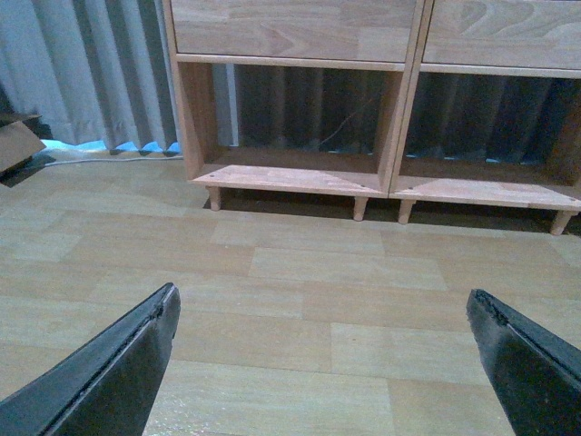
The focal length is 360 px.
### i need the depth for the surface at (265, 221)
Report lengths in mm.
It's about 1122 mm away.

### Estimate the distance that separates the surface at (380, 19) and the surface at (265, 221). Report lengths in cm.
I'd say 61.7 cm.

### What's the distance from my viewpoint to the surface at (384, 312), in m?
Approximately 0.826 m.

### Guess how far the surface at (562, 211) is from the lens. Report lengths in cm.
The surface at (562, 211) sits about 106.7 cm away.

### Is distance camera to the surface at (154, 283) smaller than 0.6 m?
No

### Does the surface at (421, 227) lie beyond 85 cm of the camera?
Yes

